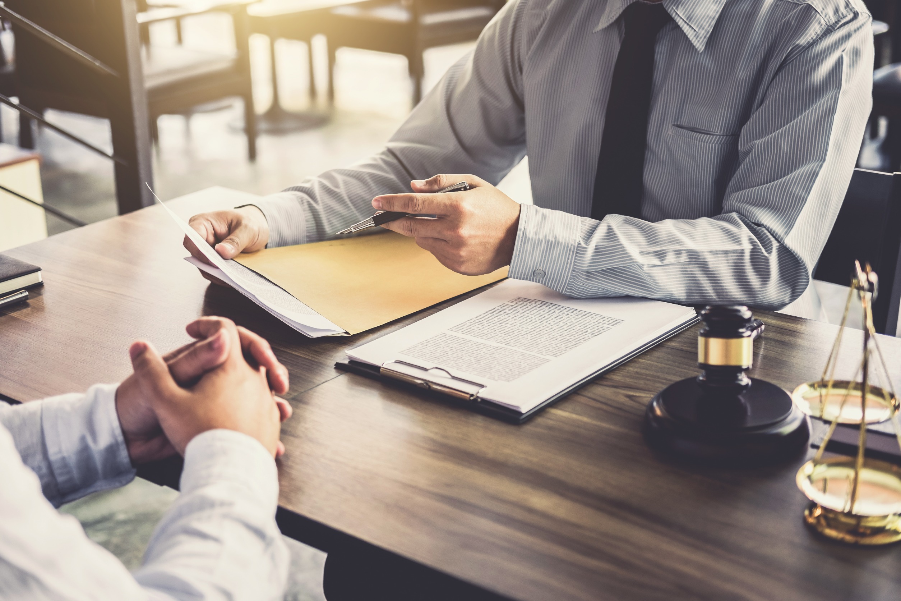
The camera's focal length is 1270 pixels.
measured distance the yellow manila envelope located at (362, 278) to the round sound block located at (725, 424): 0.405 metres
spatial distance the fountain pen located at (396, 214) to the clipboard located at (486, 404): 0.238 metres
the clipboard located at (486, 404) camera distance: 0.969 metres
